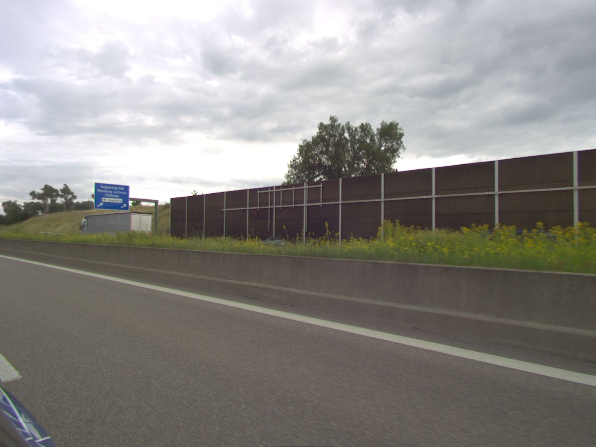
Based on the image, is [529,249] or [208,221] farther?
[208,221]

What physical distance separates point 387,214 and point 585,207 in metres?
14.9

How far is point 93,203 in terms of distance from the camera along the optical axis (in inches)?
2399

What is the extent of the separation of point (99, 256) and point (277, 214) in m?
31.4

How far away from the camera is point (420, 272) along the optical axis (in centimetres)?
546

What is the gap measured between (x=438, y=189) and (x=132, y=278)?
26497 mm

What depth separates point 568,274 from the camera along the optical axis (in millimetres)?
4265

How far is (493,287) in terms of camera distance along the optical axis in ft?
15.6

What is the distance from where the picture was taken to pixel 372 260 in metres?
6.42

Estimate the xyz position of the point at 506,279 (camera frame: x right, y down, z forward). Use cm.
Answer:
(266, 70, 466)

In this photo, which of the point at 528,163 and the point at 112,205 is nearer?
the point at 528,163

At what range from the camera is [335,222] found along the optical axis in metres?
38.8

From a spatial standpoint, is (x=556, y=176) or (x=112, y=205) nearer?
(x=556, y=176)

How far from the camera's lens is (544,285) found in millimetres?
4376

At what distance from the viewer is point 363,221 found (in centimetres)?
3639

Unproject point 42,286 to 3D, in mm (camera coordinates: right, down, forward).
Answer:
(-6927, 1657, 10268)

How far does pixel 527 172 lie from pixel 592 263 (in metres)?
25.8

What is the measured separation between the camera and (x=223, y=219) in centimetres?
5234

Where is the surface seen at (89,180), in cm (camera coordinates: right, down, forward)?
(-3355, -683, 6090)

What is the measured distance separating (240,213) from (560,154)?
3560 cm

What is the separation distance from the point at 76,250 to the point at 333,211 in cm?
2681

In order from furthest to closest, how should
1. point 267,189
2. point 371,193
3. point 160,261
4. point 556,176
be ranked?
point 267,189 → point 371,193 → point 556,176 → point 160,261

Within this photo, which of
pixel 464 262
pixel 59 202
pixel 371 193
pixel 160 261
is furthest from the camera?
pixel 59 202
